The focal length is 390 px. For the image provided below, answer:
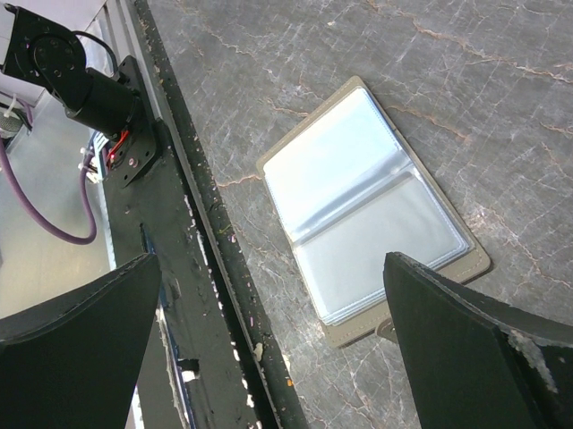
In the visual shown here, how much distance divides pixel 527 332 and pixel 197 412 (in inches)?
10.77

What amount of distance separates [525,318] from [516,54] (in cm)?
19.7

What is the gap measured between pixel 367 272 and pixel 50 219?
1.597ft

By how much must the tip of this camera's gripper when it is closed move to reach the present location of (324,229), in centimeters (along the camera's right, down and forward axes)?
(3.0, -0.8, 10.5)

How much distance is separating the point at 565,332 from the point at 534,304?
13.1 cm

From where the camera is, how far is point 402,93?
0.260 metres

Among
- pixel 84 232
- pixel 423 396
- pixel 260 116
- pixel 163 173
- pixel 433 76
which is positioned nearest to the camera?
pixel 423 396

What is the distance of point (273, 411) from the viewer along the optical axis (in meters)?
0.259

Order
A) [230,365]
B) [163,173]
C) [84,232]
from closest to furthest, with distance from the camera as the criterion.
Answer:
[230,365], [163,173], [84,232]

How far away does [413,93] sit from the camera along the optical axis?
255 millimetres

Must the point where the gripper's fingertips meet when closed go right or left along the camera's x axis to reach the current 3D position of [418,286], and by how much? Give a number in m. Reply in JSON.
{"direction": "right", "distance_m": 0.045}

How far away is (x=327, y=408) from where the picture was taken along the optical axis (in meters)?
0.232

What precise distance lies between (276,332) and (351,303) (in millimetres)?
65

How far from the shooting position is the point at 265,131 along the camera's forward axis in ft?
1.075

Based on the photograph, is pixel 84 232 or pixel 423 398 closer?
pixel 423 398

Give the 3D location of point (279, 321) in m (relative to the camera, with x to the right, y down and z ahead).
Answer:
(-0.005, 0.074, 0.269)

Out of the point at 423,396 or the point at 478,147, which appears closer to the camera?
the point at 423,396

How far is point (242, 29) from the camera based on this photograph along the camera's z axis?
387mm

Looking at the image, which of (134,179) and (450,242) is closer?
(450,242)

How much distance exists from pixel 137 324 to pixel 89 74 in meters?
0.371

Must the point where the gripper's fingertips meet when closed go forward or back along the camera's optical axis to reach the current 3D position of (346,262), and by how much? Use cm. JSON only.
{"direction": "forward", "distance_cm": 9.0}

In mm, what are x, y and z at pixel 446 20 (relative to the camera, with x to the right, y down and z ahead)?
(105, -128, 256)

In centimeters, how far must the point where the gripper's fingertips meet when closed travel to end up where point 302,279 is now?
12.3

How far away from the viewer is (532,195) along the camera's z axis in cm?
20.0

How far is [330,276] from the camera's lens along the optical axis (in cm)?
24.2

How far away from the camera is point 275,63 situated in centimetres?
34.4

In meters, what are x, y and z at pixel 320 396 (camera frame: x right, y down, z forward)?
(0.021, 0.112, 0.236)
